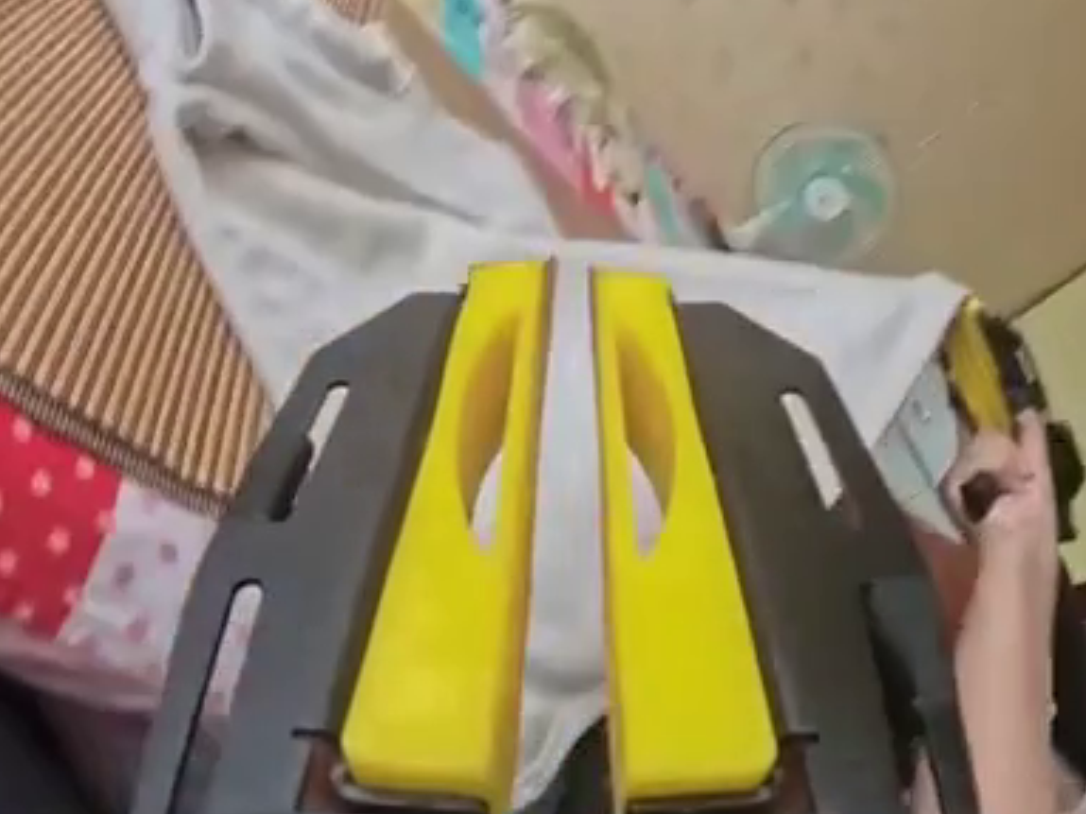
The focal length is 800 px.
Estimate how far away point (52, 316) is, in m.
0.313
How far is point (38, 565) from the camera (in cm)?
26.2
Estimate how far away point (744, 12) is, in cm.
203.8
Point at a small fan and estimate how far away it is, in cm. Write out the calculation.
Pixel: (829, 199)
Endpoints: (756, 184), (895, 208)
Size in pixels = sqrt((895 - 756)**2 + (208 - 184)**2) = 141 px
Physical size ~ 38.0 cm
Distance = focal length * physical size / size in pixels = 800 * 38.0 / 141 = 215.6 cm
